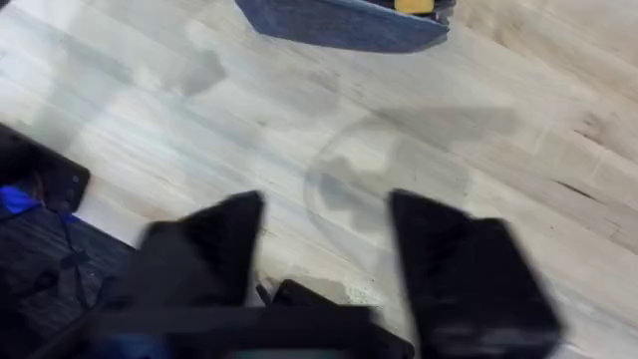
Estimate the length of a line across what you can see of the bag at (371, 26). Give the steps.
True size ≈ 21.7 cm
Opposite edges: (252, 26), (449, 26)
Size in the image = 449 - 252 = 197 px
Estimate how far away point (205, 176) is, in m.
0.48
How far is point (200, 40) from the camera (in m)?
0.45
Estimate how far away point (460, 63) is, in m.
0.42
